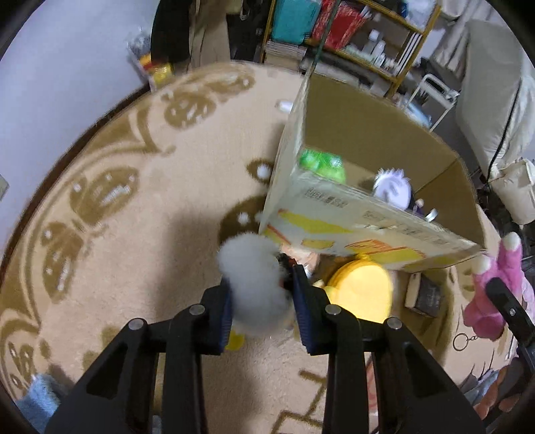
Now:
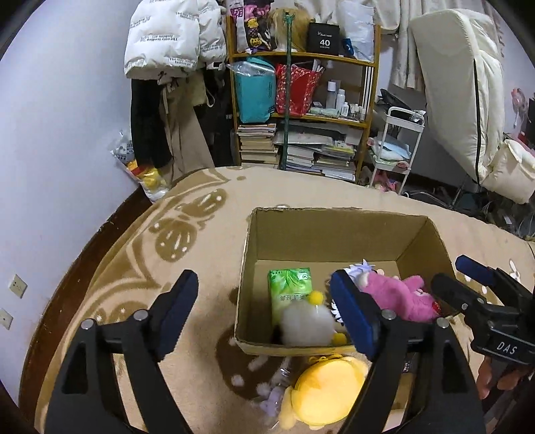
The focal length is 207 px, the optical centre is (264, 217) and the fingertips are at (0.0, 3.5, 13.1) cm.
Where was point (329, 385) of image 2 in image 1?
[364, 290]
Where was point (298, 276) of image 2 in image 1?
[331, 161]
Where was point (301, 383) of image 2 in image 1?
[334, 279]
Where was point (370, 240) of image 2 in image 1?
[404, 155]
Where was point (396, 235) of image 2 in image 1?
[427, 161]
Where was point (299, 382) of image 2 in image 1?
[333, 279]
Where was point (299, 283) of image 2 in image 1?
[333, 168]
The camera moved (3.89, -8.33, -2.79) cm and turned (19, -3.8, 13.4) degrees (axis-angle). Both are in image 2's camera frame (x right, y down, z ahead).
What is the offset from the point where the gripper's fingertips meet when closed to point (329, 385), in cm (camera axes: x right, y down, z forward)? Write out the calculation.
Match in image 1: (364, 290)
Lens distortion: too large to triangulate
Depth ≈ 14.7 cm
Right of the camera ≈ 6.5 cm
Down from the camera ≈ 16.8 cm
Offset = (right, down, depth) - fingertips = (6.5, 16.8, 14.7) - (0.0, 3.5, 13.1) = (6.5, 13.3, 1.6) cm
Would closing now pinch that exact spot? no
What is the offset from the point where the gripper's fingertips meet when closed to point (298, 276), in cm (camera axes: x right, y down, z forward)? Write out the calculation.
Match in image 1: (331, 161)
Lens distortion: too large to triangulate
Depth ≈ 24.6 cm
Right of the camera ≈ 4.2 cm
Down from the camera ≈ 7.3 cm
Offset = (right, down, depth) - fingertips = (4.2, 7.3, 24.6) - (0.0, 3.5, 13.1) = (4.2, 3.8, 11.5) cm
Would closing now pinch that exact spot? no
